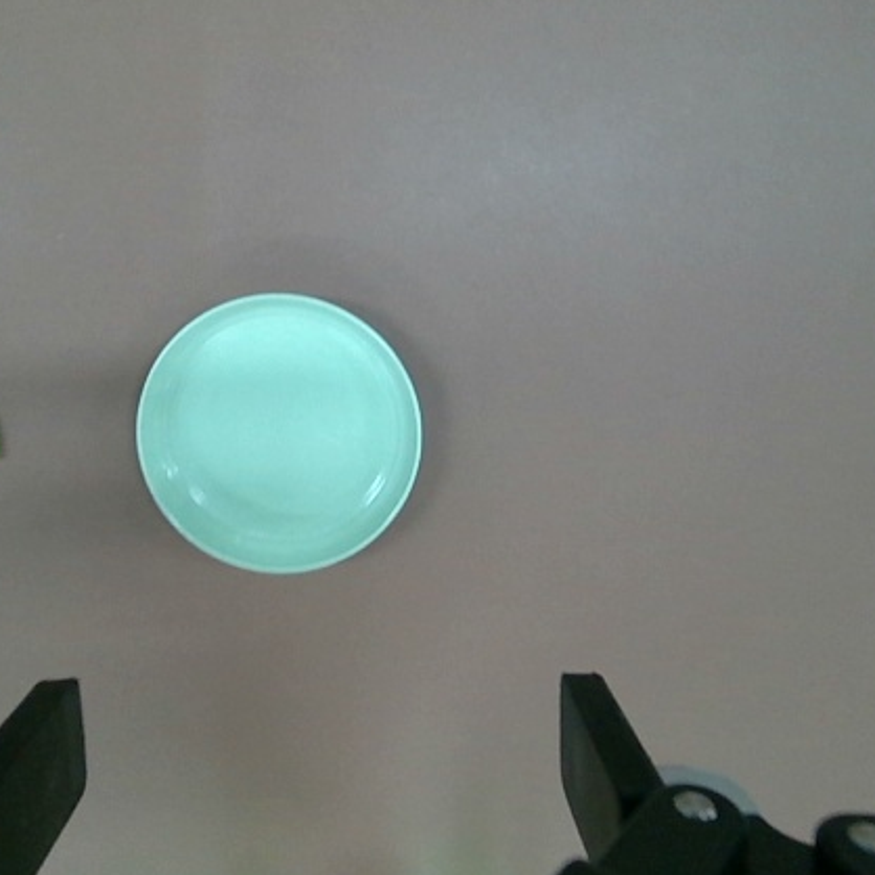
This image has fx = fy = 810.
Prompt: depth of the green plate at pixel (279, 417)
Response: About 58.3 cm.

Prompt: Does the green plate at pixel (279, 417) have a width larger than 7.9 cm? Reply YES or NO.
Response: YES.

